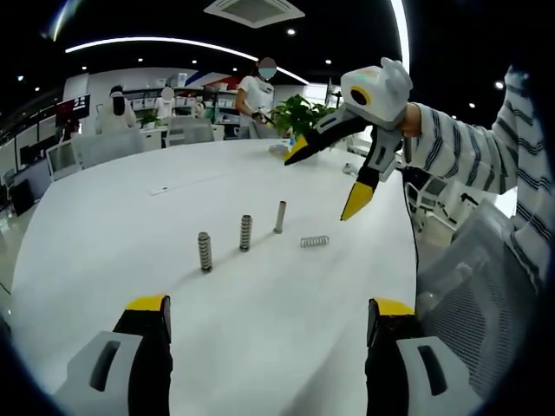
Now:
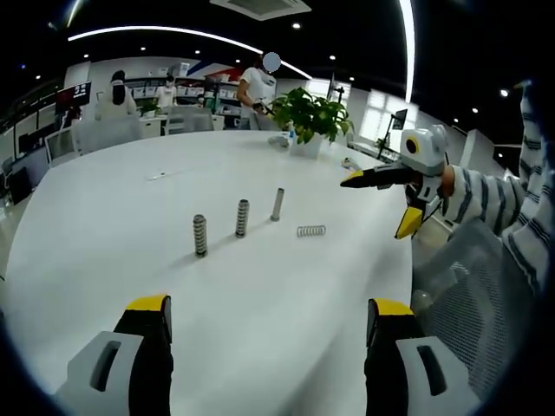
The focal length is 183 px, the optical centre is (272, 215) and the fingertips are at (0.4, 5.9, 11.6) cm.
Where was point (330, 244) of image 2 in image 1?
[333, 254]
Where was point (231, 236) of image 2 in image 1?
[236, 250]
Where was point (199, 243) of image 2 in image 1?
[204, 260]
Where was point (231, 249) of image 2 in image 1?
[236, 263]
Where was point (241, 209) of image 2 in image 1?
[244, 224]
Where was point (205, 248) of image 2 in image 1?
[210, 264]
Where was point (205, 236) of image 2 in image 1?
[209, 252]
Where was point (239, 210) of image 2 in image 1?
[243, 225]
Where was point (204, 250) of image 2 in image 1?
[209, 266]
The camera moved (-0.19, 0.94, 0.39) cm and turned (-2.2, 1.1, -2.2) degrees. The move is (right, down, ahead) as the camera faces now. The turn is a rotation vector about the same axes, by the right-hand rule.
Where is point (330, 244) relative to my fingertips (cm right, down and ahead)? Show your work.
Same point in image 1: (333, 254)
Lens distortion: small
Without the rotation = (333, 254) rotated by (2.2, -1.1, 2.2) degrees = (327, 249)
Shift in y = 249 - 244 = 5 px, too small to triangulate
Depth by eye ≈ 29.2 cm
Right of the camera ≈ 9.7 cm
Down from the camera ≈ 5.0 cm
Offset = (right, down, depth) - fingertips = (9.7, 5.0, 29.2) - (0.4, 5.9, 11.6) = (9.3, -0.9, 17.6) cm
Between the fingers? no
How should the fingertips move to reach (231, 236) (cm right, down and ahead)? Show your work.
Same point in image 1: (236, 250)
Lens distortion: small
Without the rotation = (236, 250) rotated by (2.2, -1.1, 2.2) degrees = (231, 241)
Shift in y = 241 - 236 = 5 px, too small to triangulate
Depth by eye ≈ 26.7 cm
Right of the camera = (x - centre x) * depth / focal length = (231 - 272) * 26.7 / 183 = -6.0 cm
Down from the camera = (y - centre y) * depth / focal length = (236 - 215) * 26.7 / 183 = 3.1 cm
Offset = (right, down, depth) - fingertips = (-6.0, 3.1, 26.7) - (0.4, 5.9, 11.6) = (-6.4, -2.8, 15.1) cm
Between the fingers? no
